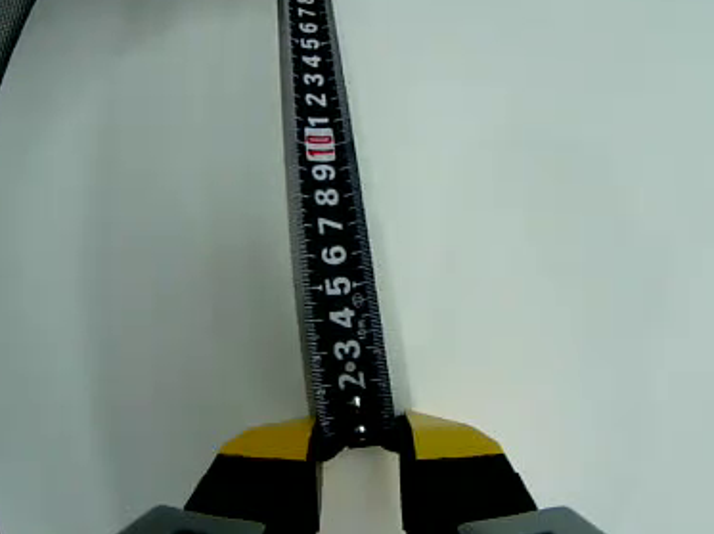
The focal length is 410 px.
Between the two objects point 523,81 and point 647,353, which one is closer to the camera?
point 647,353

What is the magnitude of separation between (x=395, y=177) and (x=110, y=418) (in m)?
0.15

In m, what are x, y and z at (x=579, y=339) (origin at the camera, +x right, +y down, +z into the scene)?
(0.083, 0.029, 0.135)

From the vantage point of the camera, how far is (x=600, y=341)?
134 mm

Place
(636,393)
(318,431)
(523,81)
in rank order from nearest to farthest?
(318,431) → (636,393) → (523,81)

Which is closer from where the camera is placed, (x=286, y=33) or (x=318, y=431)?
(x=318, y=431)

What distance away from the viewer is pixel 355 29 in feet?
0.53

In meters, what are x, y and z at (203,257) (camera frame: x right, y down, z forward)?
(-0.057, -0.003, 0.143)

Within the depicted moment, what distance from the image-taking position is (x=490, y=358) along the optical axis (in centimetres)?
13.5

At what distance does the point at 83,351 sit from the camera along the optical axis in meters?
0.14

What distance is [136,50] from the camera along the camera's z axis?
16.4 centimetres

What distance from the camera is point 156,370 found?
0.14 meters

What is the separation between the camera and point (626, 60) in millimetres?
157

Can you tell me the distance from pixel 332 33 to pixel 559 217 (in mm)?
114

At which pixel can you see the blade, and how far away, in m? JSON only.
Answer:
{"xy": [324, 200], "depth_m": 0.124}

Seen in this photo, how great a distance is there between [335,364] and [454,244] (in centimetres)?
6.1

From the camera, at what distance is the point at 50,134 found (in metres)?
0.16

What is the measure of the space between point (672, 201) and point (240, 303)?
19.0 centimetres
